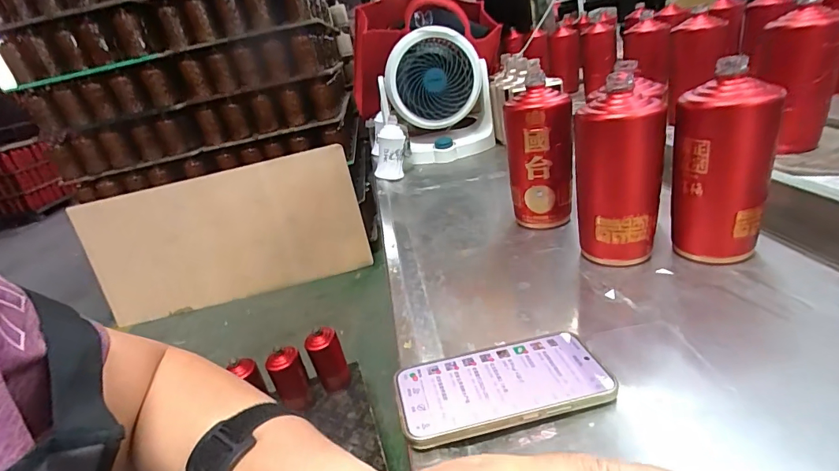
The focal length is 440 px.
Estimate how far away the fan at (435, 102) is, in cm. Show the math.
Opposite edges: (436, 26), (436, 163)
Actual size across the view ≈ 29.5 cm
Size in the image = 163 - 26 = 137 px
Distance = focal length · actual size / size in the image = 440 · 29.5 / 137 = 94.7 cm
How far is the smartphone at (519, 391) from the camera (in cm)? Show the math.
Opposite edges: (401, 424), (608, 371)
Actual size across the view ≈ 16.1 cm
Size in the image = √((608 - 401)² + (424 - 371)²) = 214 px
Distance = focal length · actual size / size in the image = 440 · 16.1 / 214 = 33.1 cm
